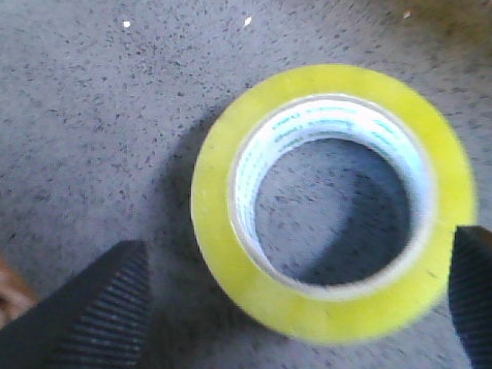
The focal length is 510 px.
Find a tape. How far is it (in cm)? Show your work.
Location: (325, 101)
Edges: (275, 329), (385, 75)
Size in the image = √((385 − 275)² + (329 − 75)²) = 277 px
True size ≈ 11.6 cm
Depth = focal length × true size / size in the image = 510 × 11.6 / 277 = 21.4 cm
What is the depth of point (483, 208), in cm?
24.6
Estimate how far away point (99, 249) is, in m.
0.25
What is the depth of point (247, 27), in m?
0.30
